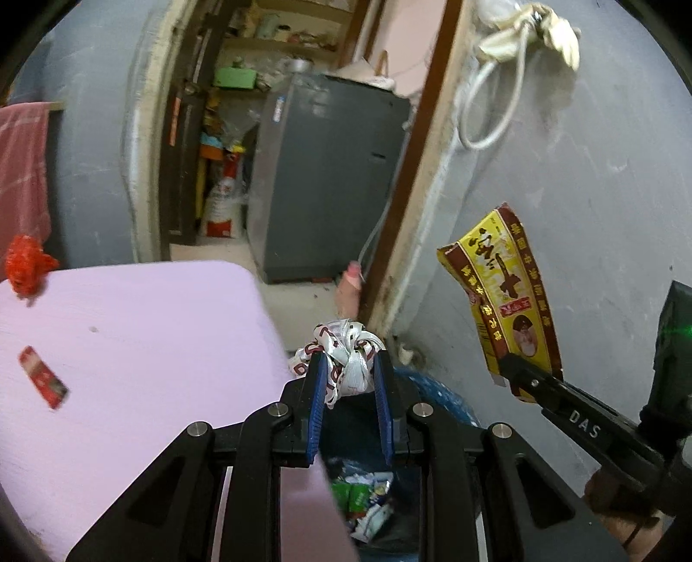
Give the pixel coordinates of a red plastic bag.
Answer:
(25, 263)

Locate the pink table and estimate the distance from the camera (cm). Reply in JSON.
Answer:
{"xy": [142, 346], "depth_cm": 15.8}

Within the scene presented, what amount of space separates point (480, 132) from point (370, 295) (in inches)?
25.58

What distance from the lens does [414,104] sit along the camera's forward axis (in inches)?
33.30

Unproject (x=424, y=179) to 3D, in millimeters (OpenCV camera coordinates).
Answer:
(211, -308, 663)

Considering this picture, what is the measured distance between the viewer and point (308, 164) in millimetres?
850

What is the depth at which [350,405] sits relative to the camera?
14.34 inches

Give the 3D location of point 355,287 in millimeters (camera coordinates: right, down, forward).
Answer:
(28, -15, 934)

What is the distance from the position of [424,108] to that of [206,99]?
97.6 cm

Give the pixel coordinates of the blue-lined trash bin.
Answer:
(437, 396)

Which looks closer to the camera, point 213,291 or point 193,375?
point 193,375

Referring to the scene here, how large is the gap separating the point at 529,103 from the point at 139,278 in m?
0.859

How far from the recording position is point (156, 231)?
1.609 ft

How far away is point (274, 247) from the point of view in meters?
0.992

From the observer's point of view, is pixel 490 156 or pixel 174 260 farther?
pixel 174 260

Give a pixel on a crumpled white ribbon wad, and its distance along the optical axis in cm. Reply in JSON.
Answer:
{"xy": [344, 360], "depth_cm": 12.0}

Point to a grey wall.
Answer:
[605,194]

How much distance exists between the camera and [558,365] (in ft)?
0.387

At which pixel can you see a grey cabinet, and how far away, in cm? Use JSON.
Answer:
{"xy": [328, 182], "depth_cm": 92.3}

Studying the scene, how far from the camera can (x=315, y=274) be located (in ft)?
3.769

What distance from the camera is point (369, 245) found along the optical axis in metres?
1.099

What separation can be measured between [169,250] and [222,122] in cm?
114.4
